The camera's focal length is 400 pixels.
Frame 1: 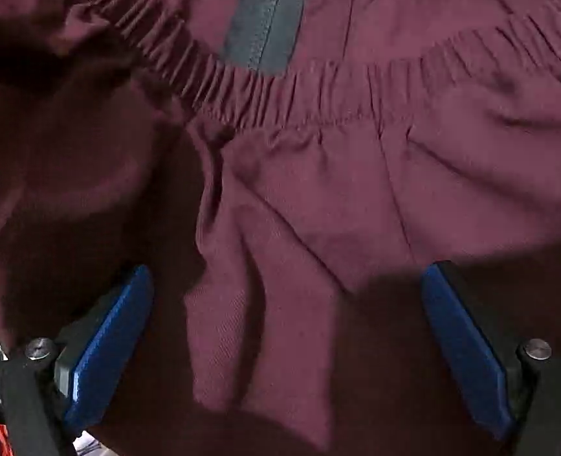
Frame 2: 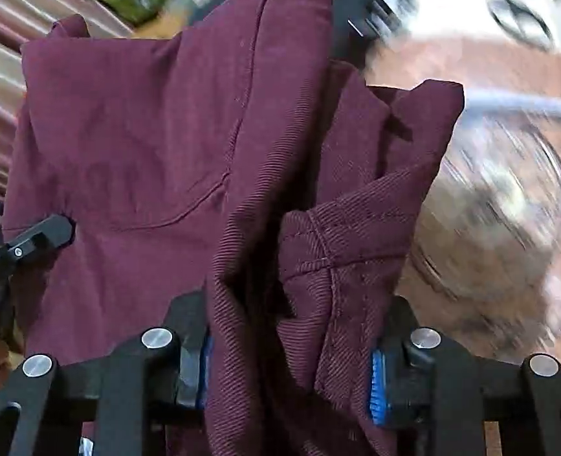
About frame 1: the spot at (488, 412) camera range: 70 mm
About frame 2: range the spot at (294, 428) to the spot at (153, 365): 35 mm
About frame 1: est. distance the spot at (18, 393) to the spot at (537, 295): 134 mm
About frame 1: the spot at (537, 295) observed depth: 101 mm
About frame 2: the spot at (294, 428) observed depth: 85 mm
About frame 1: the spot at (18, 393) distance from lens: 61 mm
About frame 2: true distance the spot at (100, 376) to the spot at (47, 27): 1926 mm
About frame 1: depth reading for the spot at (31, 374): 67 mm
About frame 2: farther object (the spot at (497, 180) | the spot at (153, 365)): the spot at (497, 180)
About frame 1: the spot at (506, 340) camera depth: 76 mm
